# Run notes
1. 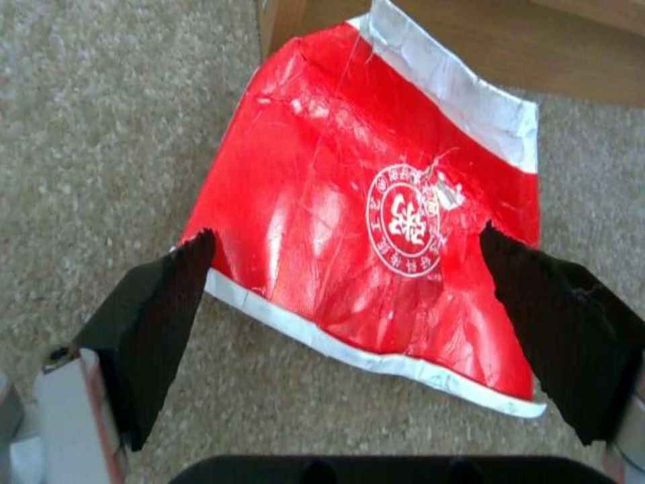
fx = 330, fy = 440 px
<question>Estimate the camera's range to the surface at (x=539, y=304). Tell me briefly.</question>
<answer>The camera is 9.4cm from the surface at (x=539, y=304).</answer>
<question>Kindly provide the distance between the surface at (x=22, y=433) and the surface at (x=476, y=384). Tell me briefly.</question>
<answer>The distance is about 15.2cm.</answer>
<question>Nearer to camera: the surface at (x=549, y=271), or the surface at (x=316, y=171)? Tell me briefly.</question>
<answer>It looks like the surface at (x=549, y=271) is nearer.</answer>
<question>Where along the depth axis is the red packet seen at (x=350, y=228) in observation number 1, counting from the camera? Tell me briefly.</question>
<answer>Estimated at 13.2cm.</answer>
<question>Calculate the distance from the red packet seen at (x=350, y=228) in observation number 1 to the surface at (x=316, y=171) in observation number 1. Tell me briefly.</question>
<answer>Straight line: 2.2cm.</answer>
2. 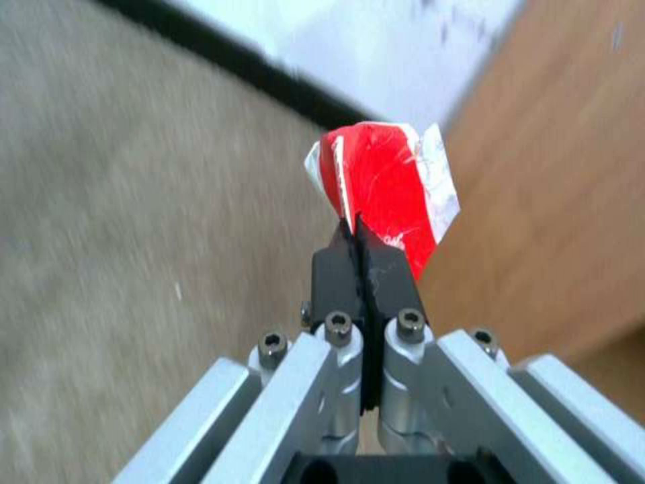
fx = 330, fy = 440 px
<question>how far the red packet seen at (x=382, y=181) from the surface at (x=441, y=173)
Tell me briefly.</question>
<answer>~3.1cm</answer>
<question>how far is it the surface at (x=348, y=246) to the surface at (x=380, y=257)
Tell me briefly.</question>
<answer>approx 1.6cm</answer>
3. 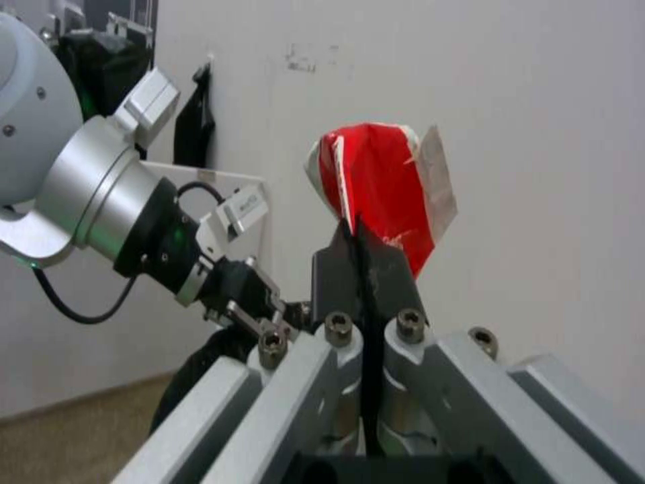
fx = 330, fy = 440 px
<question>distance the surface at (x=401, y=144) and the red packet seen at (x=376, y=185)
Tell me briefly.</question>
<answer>About 1.9cm apart.</answer>
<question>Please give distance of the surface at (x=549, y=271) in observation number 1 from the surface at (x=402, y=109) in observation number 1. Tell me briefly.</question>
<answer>Approximately 7.8cm.</answer>
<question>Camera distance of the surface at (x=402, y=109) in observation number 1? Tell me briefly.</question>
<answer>14.3cm or so.</answer>
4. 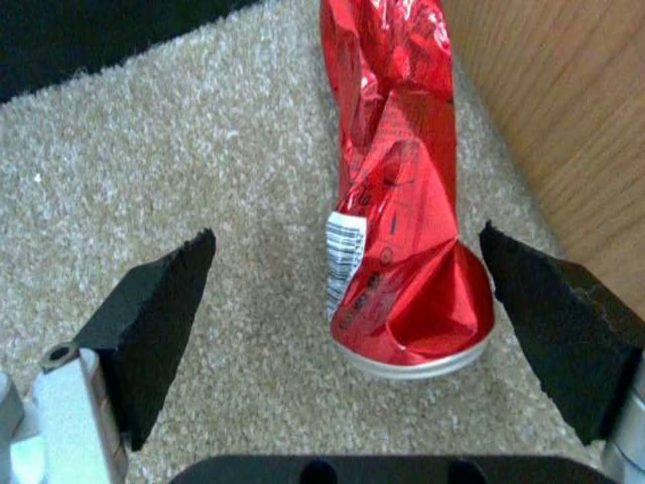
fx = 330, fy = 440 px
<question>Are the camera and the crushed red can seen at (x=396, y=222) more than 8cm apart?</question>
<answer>yes</answer>
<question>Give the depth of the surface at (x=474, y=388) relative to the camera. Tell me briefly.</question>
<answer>I'd say 13.9cm.</answer>
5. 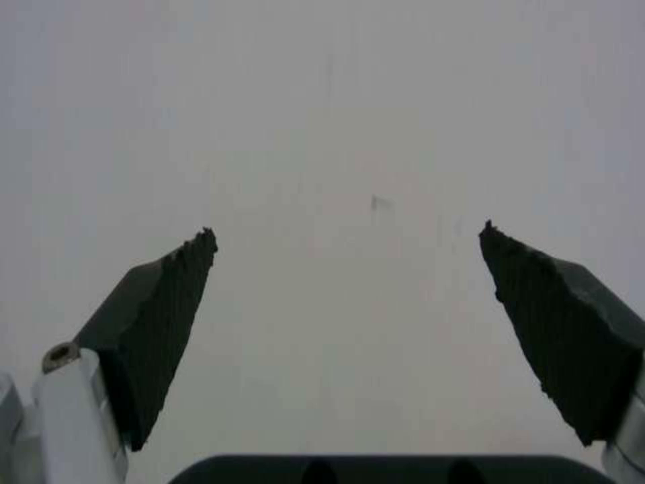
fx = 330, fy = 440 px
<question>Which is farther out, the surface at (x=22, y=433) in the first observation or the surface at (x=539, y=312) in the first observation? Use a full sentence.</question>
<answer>The surface at (x=539, y=312) in the first observation is the farther one.</answer>
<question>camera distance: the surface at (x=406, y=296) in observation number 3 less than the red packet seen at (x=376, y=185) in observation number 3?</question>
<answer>yes</answer>
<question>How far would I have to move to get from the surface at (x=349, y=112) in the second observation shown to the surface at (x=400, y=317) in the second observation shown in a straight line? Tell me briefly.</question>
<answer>Best guess: 46.6cm.</answer>
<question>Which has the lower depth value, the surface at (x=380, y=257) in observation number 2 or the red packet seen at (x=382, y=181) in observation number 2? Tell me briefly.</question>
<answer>The surface at (x=380, y=257) in observation number 2 is in front.</answer>
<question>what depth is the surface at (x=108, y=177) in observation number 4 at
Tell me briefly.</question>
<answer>16.6cm, roughly.</answer>
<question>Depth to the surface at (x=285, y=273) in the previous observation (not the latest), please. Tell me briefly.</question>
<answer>Roughly 15.3cm.</answer>
